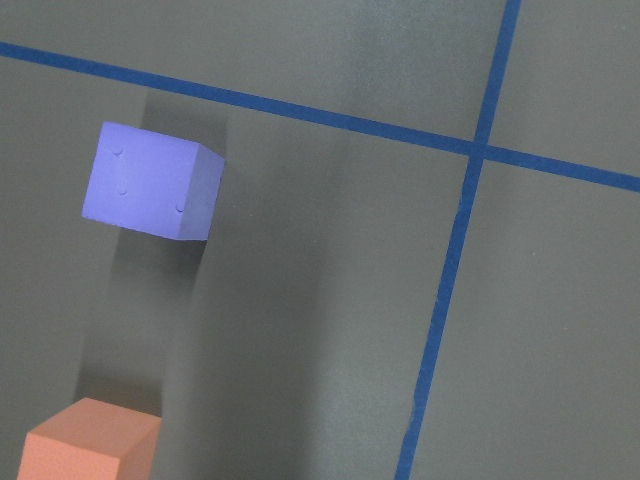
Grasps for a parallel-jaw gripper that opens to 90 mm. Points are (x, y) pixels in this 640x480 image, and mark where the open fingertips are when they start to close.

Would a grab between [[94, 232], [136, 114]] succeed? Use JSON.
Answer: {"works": true}

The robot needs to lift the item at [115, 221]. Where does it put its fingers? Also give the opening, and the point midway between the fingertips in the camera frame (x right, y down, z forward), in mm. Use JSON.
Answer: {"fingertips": [[102, 224], [225, 170]], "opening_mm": 90, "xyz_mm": [-102, -27, 305]}

